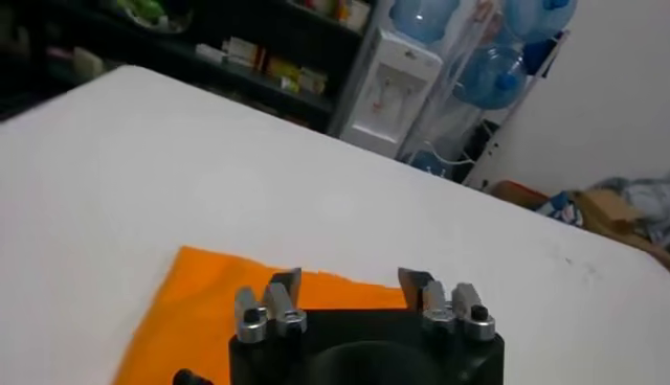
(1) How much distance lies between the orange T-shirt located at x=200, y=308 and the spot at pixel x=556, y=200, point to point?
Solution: 226.4 centimeters.
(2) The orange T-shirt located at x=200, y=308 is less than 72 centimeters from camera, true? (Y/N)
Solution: Y.
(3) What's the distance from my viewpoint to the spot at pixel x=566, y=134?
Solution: 200.4 centimeters.
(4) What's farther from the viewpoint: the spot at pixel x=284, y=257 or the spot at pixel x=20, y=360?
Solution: The spot at pixel x=284, y=257.
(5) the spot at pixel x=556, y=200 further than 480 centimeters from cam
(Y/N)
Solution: N.
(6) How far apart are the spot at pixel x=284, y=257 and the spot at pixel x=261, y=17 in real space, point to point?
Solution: 168.7 centimeters.
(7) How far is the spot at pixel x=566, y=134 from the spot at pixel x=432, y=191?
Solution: 183.1 centimeters.
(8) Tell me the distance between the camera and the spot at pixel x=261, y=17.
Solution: 172.3 centimeters.
